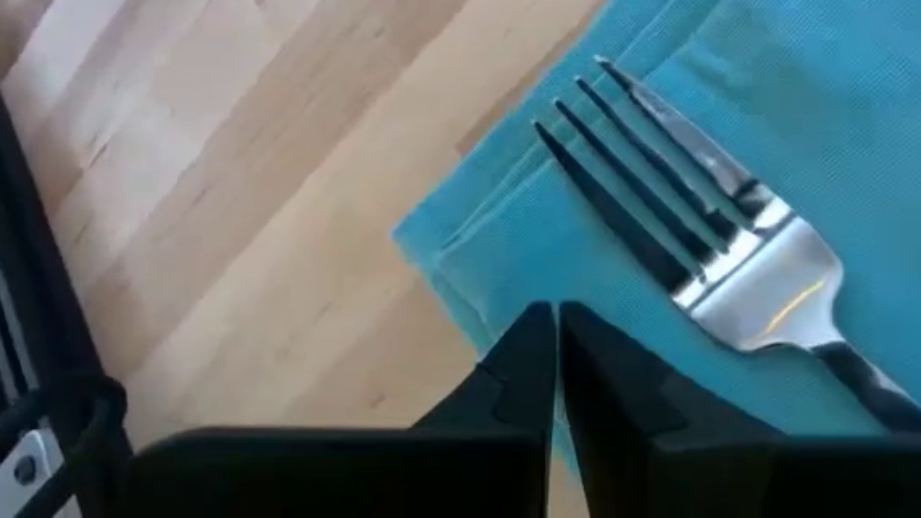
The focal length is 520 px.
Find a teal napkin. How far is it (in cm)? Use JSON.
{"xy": [818, 42], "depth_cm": 10.8}
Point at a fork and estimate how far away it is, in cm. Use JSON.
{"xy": [754, 289], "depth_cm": 10.9}
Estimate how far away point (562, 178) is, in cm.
12.6
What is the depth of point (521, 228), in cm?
13.0
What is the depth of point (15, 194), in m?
0.23
